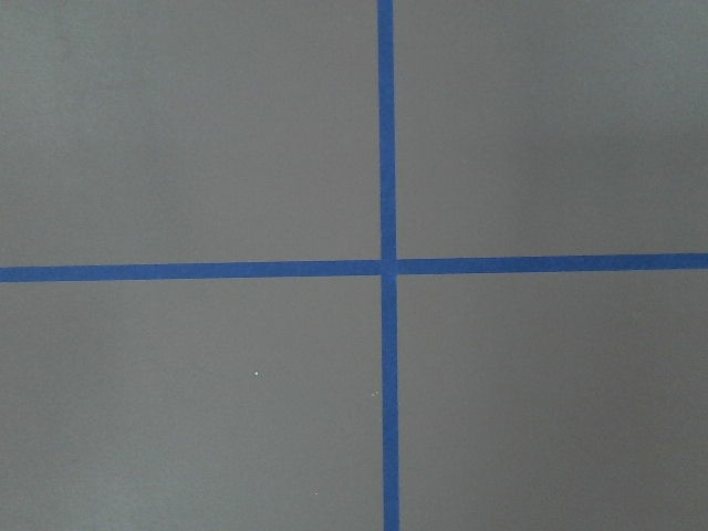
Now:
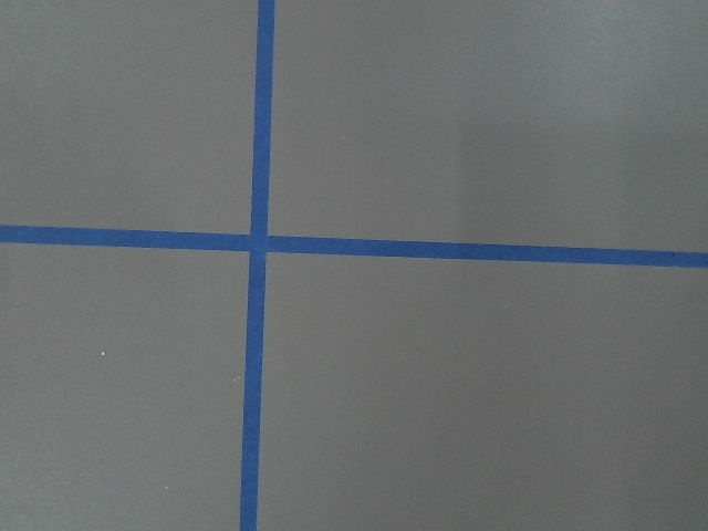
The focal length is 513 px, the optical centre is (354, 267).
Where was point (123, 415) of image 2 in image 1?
[276, 429]
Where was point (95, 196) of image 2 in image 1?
[242, 233]
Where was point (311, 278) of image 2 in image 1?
[439, 297]
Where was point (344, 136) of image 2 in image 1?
[464, 160]
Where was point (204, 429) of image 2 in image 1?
[348, 441]
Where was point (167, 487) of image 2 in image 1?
[318, 494]
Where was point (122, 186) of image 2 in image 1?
[264, 222]
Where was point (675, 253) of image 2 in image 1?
out of view
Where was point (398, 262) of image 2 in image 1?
[524, 278]
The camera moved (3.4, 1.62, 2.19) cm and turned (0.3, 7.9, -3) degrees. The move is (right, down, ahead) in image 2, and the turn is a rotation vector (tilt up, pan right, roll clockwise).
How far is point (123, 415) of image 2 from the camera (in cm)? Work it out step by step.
Match in image 1: (276, 429)
Lens distortion: small
Without the rotation = (276, 429) rotated by (-0.3, -7.9, 3) degrees = (193, 431)
Parallax in x = 193 − 123 = 70 px
Pixels from centre = 193 − 354 = -161 px
Depth = (focal length × move right − pixels from centre × move ahead) ÷ parallax = (513 × 3.4 − (-161) × 2.19) ÷ 70 = (1744.2 − (-352.59)) ÷ 70 = 2096.79 ÷ 70 = 30.0 cm
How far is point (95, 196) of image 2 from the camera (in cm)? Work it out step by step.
Match in image 1: (242, 233)
Lens distortion: small
Without the rotation = (242, 233) rotated by (-0.3, -7.9, 3) degrees = (167, 226)
Parallax in x = 167 − 95 = 72 px
Pixels from centre = 167 − 354 = -187 px
Depth = (focal length × move right − pixels from centre × move ahead) ÷ parallax = (513 × 3.4 − (-187) × 2.19) ÷ 72 = (1744.2 − (-409.53)) ÷ 72 = 2153.73 ÷ 72 = 29.9 cm
